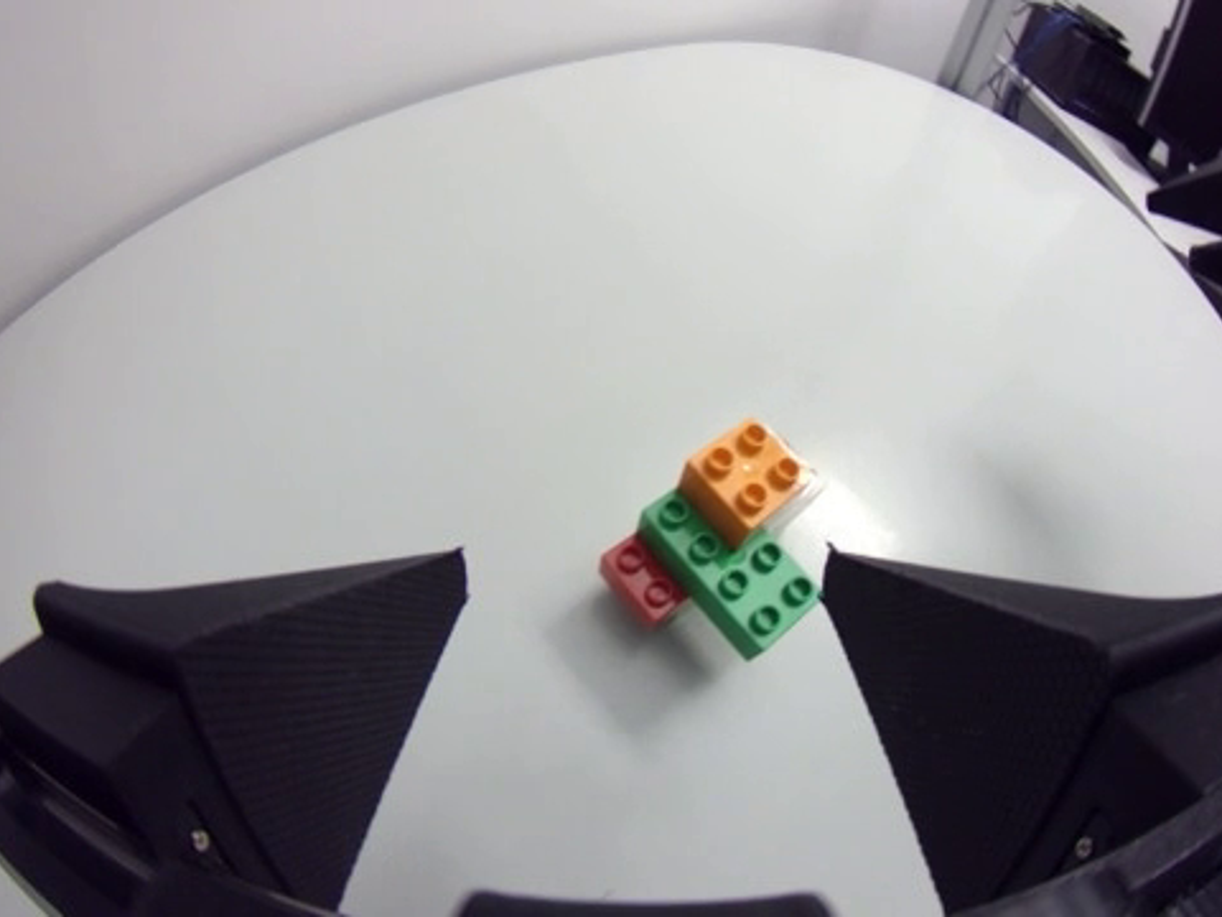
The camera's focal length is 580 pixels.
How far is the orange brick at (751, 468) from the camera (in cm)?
19.3
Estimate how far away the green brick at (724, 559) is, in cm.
19.9
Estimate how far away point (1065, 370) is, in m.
0.358
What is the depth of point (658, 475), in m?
0.269
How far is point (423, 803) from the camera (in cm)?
17.3
